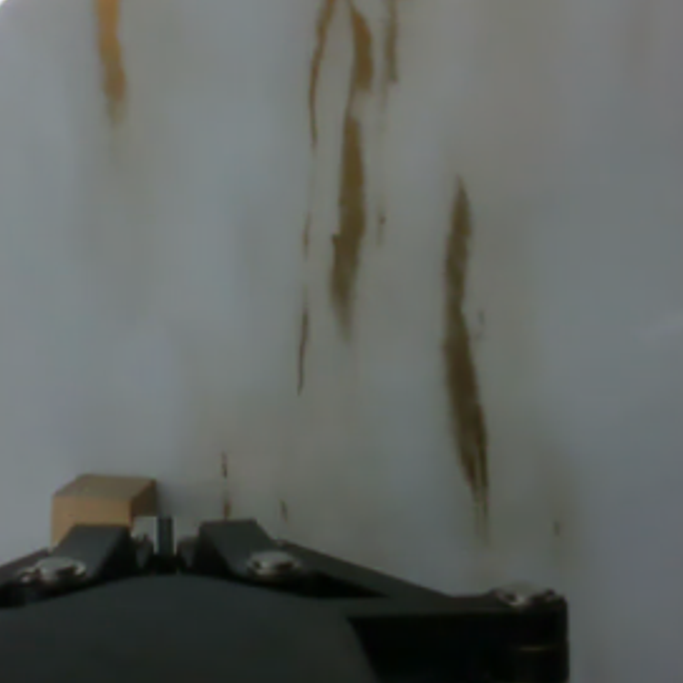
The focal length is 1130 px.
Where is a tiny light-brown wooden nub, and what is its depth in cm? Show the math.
Position in the image: (102, 500)
Edges: (54, 513), (154, 488)
Size in the image = sqrt((154 - 54)^2 + (513 - 488)^2) = 103 px
True size: about 2.4 cm
Depth = focal length * true size / size in the image = 1130 * 2.4 / 103 = 26.3 cm
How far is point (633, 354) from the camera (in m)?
0.245
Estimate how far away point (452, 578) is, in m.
0.256
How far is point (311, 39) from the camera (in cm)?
26.5
